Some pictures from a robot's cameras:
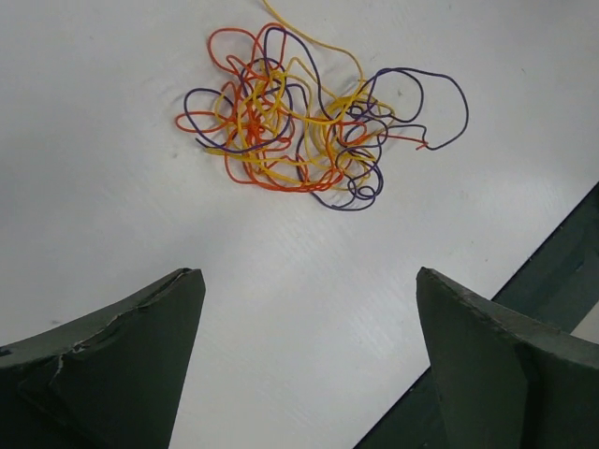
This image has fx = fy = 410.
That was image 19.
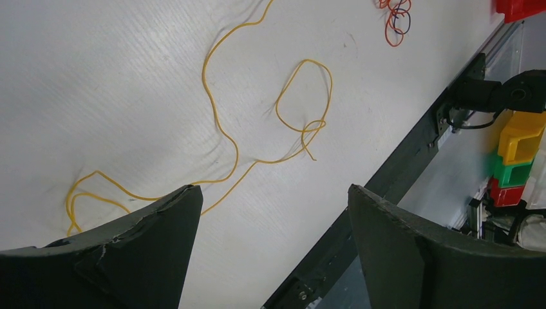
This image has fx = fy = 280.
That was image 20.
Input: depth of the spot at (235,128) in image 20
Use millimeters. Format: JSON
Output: {"estimate_mm": 301}
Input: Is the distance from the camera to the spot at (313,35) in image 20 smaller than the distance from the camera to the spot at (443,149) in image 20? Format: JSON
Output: {"estimate": true}
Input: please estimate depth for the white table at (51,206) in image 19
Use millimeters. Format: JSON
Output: {"estimate_mm": 262}
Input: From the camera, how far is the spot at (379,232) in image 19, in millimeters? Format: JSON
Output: {"estimate_mm": 355}
